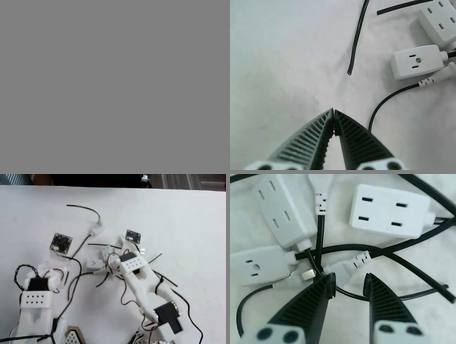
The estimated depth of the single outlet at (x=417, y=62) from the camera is 17 cm.
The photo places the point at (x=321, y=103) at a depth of 20 cm.
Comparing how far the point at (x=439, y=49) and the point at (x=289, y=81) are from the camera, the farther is the point at (x=289, y=81).
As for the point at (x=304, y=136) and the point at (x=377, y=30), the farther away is the point at (x=377, y=30).
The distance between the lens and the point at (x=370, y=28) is 20 cm.
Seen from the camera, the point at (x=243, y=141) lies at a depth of 21 cm.
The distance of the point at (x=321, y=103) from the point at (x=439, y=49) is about 15 cm.
